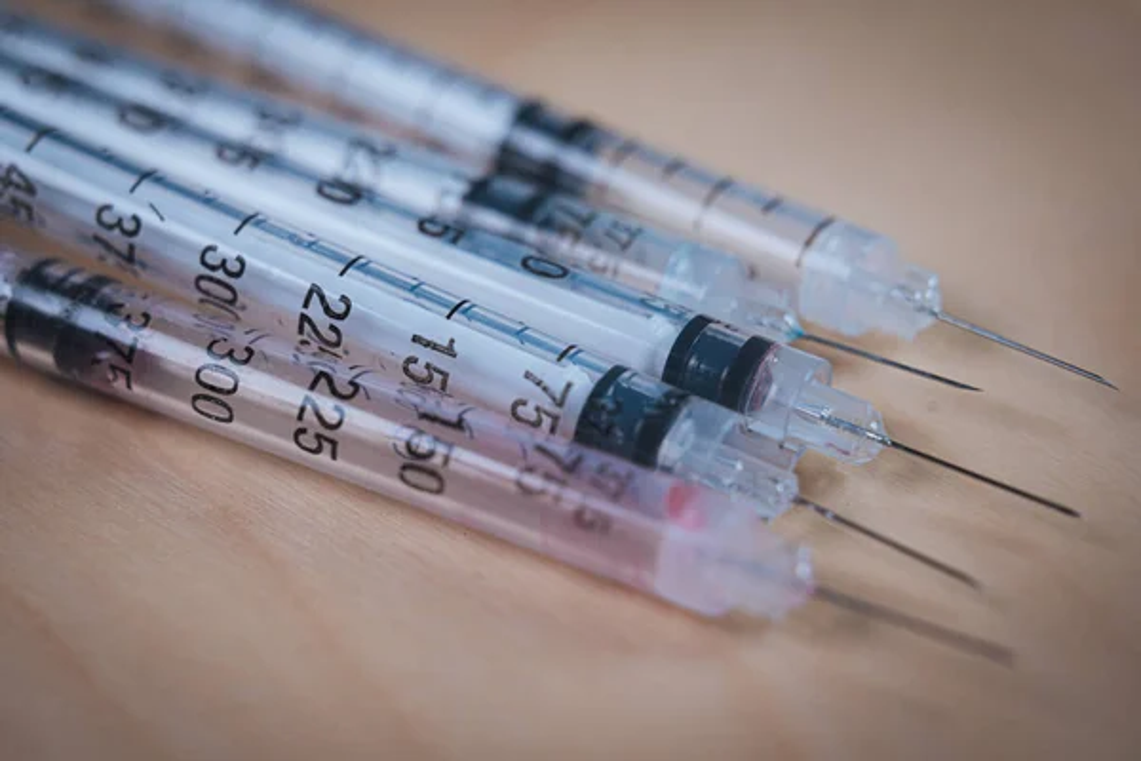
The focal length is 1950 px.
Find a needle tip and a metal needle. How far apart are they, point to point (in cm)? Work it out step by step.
Needle tip: pixel (889, 362), depth ≈ 11.7 cm
Metal needle: pixel (940, 461), depth ≈ 10.8 cm
Offset across the image ≈ 0.6 cm
Depth offset = 11.7 - 10.8 = 0.9 cm
Total distance = √(offset across the image² + depth offset²) = √(0.6² + 0.9²) = 1.1 cm
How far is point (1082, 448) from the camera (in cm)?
11.5
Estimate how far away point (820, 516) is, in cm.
10.9
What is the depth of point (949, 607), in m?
0.105
